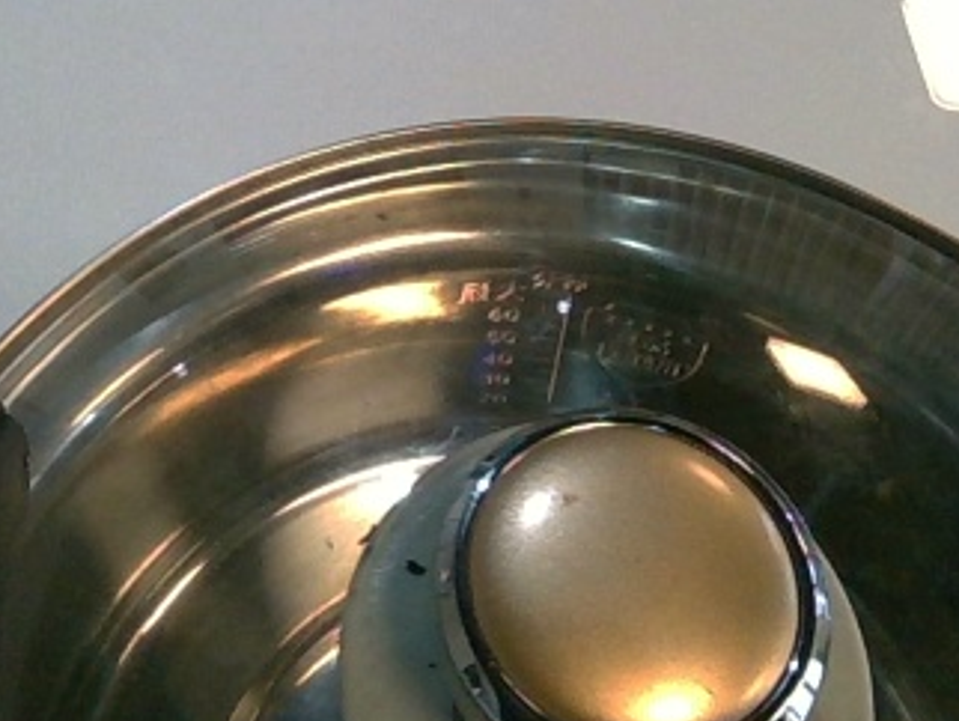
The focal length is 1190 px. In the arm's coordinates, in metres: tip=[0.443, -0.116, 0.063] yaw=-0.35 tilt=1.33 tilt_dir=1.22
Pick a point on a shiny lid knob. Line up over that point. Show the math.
Shiny lid knob: pixel (641, 600)
Going straight down, the gripper lands at: (468, 646)
Gap right in the image ≈ 0.019 m
Gap up in the image ≈ 0.005 m
Image right, in the arm's axes = (cos(yaw), sin(yaw)) = (cos(-0.35), sin(-0.35)) = (0.939, -0.343)
Image up, in the arm's axes = (-sin(yaw), cos(yaw)) = (0.343, 0.939)
Move = gap right * image right + gap up * image up = 0.019 * (0.939, -0.343) + 0.005 * (0.343, 0.939) = (0.020, -0.002) m
New position = tip + move = (0.443, -0.116) + (0.020, -0.002) = (0.463, -0.118) m
Length of the move = sqrt(0.020^2 + (-0.002)^2) = 0.02010 m
Lined up to begin with (within 0.02 m)? 0.02010 >= 0.02, so no
